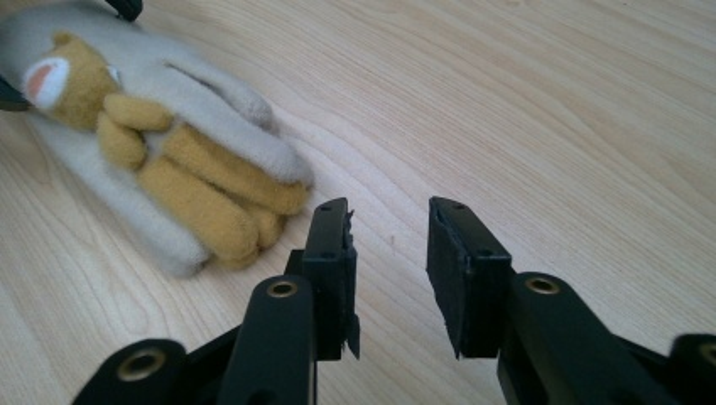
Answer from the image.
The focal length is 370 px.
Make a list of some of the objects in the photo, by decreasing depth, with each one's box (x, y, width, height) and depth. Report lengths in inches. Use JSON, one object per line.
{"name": "gray plush toy", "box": [0, 2, 312, 273], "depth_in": 6.5}
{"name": "brown plush toy", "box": [24, 32, 285, 235], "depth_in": 6.5}

